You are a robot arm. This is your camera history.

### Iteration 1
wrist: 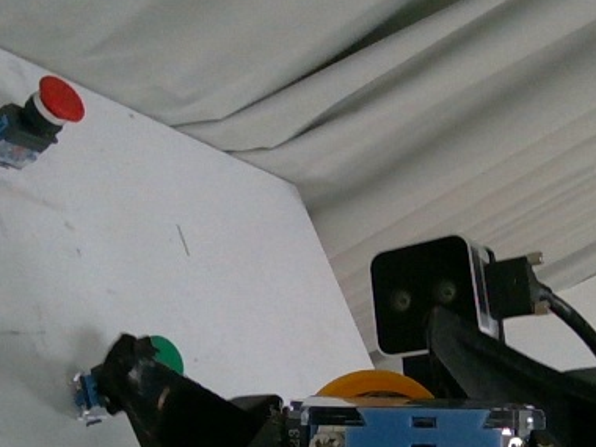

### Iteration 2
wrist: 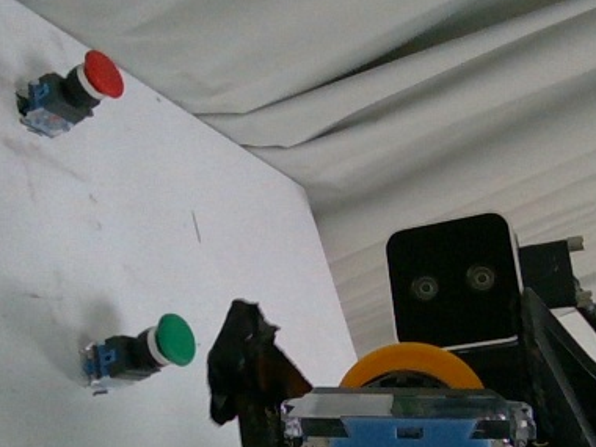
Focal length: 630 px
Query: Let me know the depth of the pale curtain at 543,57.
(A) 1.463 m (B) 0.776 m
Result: (B)
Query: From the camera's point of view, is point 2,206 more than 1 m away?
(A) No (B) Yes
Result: (A)
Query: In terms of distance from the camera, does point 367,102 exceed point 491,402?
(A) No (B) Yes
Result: (B)
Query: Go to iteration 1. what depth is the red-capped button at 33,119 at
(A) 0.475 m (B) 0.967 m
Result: (A)
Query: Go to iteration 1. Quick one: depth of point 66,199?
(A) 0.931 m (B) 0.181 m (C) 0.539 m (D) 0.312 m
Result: (C)
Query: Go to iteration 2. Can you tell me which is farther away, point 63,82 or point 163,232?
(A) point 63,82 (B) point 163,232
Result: (B)
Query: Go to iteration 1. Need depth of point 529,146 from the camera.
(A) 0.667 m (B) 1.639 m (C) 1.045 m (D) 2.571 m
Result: (C)
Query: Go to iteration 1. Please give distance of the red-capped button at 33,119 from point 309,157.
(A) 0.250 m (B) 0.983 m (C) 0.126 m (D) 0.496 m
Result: (D)
